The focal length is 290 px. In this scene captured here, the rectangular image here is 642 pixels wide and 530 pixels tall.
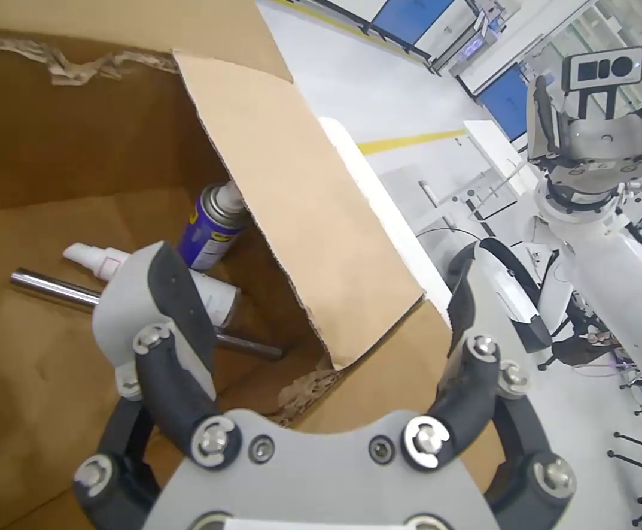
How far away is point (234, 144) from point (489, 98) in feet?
24.597

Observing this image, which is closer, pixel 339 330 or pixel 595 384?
pixel 339 330

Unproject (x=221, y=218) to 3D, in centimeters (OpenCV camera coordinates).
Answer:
(-7.9, -3.7, 22.6)

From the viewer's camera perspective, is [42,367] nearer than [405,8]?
Yes

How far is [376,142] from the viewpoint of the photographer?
2212 millimetres

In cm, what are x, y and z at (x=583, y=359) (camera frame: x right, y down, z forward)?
(193.2, 70.1, 201.3)

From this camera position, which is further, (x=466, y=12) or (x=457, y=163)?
(x=466, y=12)

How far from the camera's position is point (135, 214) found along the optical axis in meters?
0.283

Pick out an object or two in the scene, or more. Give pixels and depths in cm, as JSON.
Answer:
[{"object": "metal rod", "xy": [51, 284], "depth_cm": 21.5}, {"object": "white spray bottle", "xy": [105, 262], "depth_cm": 22.9}, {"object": "blue spray can", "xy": [213, 224], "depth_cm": 22.9}]

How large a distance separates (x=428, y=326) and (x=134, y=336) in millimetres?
200

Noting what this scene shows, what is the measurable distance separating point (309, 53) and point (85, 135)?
2.607 metres

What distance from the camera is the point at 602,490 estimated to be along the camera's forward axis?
2.096 m

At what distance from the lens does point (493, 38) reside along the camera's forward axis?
5.023 metres

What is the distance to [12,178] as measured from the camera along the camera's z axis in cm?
20.0

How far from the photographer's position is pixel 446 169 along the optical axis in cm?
281.3

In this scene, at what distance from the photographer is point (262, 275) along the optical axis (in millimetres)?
320

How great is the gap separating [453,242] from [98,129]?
2197mm

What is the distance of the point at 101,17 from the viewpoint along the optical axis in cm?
15.2
